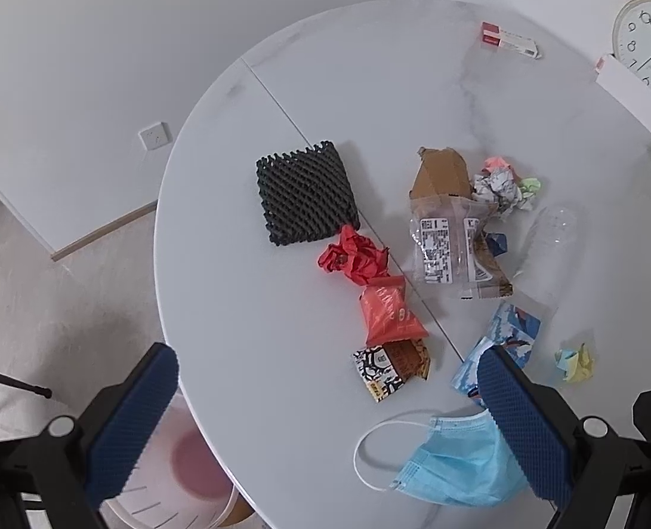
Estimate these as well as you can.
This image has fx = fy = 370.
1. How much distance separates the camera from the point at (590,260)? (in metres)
0.364 metres
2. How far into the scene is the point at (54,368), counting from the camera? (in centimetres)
101.8 centimetres
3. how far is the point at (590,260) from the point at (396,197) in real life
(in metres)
0.257 metres
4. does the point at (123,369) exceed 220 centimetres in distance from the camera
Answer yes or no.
no
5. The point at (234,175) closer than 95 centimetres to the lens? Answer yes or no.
yes
